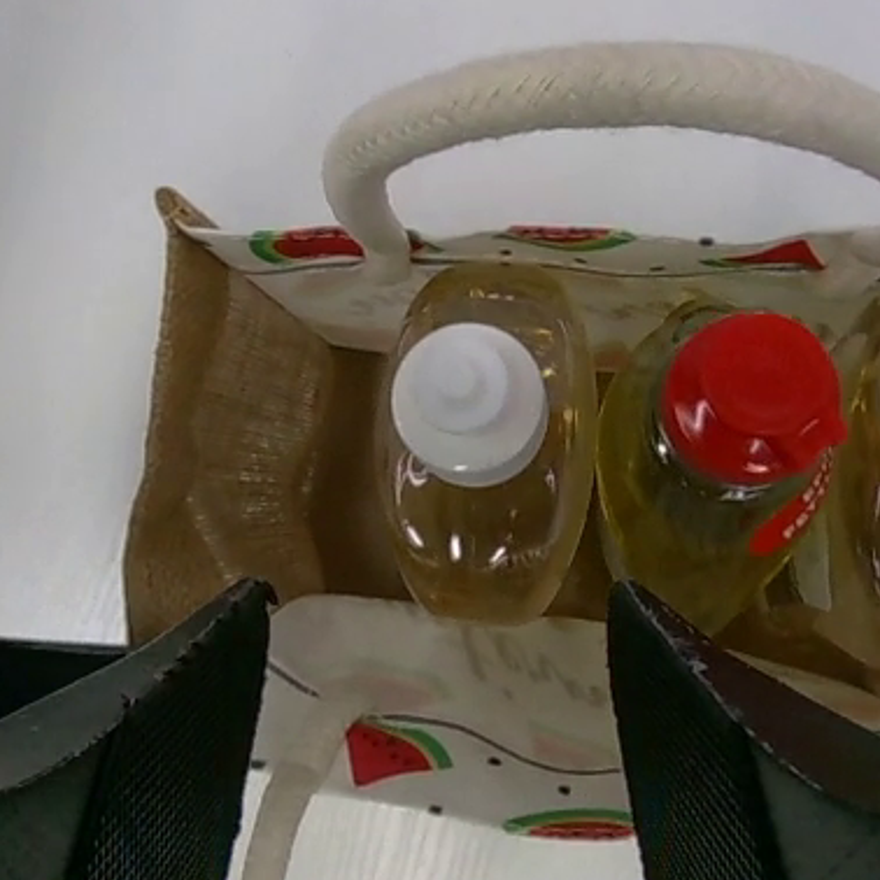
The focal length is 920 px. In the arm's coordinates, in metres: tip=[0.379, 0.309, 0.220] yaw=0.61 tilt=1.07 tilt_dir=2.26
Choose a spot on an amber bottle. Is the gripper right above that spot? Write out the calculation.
Amber bottle: pixel (469, 490)
Spot straight below the gripper: (473, 612)
Gap right in the image ≈ 0.001 m
Gap up in the image ≈ 0.025 m
Image right, in the arm's axes = (cos(yaw), sin(yaw)) = (cos(0.61), sin(0.61)) = (0.820, 0.573)
Image up, in the arm's axes = (-sin(yaw), cos(yaw)) = (-0.573, 0.820)
Move = gap right × image right + gap up × image up = 0.001 × (0.820, 0.573) + 0.025 × (-0.573, 0.820) = (-0.014, 0.021) m
Target = tip + move = (0.379, 0.309) + (-0.014, 0.021) = (0.365, 0.330) m
Length of the move = √((-0.014)² + 0.021²) = 0.025 m
Lined up (within 0.02 m)? 0.025 ≥ 0.02, so no
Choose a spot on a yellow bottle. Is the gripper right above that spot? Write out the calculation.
Yellow bottle: pixel (736, 490)
Spot straight below the gripper: (473, 612)
Gap right in the image ≈ 0.054 m
Gap up in the image ≈ 0.021 m
Image right, in the arm's axes = (cos(yaw), sin(yaw)) = (cos(0.61), sin(0.61)) = (0.820, 0.573)
Image up, in the arm's axes = (-sin(yaw), cos(yaw)) = (-0.573, 0.820)
Move = gap right × image right + gap up × image up = 0.054 × (0.820, 0.573) + 0.021 × (-0.573, 0.820) = (0.032, 0.048) m
Target = tip + move = (0.379, 0.309) + (0.032, 0.048) = (0.411, 0.357) m
Length of the move = √(0.032² + 0.048²) = 0.058 m
Lined up (within 0.02 m)? 0.058 ≥ 0.02, so no
